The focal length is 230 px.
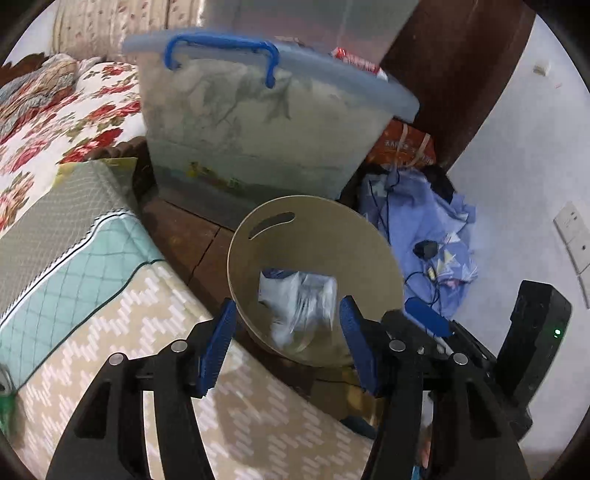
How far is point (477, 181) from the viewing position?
0.622 meters

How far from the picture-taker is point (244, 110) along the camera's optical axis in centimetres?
25.3

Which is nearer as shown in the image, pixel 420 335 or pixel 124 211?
pixel 420 335

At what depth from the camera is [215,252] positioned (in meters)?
0.467

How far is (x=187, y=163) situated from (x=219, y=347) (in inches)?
14.41

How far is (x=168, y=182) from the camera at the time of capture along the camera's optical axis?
0.425 meters

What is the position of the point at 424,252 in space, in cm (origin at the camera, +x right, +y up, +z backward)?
(39.0, -1.1, -57.0)

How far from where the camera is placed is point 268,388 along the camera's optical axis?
0.147m

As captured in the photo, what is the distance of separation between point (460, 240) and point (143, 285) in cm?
76.7

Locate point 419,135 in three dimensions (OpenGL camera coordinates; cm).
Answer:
(56.7, 49.2, -77.8)

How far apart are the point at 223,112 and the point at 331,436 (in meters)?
0.379

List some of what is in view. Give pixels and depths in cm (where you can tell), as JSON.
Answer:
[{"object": "large clear storage tub", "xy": [257, 122]}, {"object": "beige round trash bin", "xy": [316, 236], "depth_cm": 34.5}, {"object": "blue cloth", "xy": [423, 236], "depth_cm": 59.6}, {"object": "patterned bed cover", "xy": [122, 332], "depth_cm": 14.2}, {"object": "blurred clear plastic wrapper", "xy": [298, 299]}, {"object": "white wall", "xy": [523, 162]}]

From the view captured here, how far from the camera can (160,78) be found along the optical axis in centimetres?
22.9

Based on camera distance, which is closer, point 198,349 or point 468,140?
point 198,349

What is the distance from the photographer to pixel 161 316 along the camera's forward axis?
159mm

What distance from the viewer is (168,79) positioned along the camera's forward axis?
0.750ft

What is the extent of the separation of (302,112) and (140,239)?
0.232 metres

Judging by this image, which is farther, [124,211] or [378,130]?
[378,130]
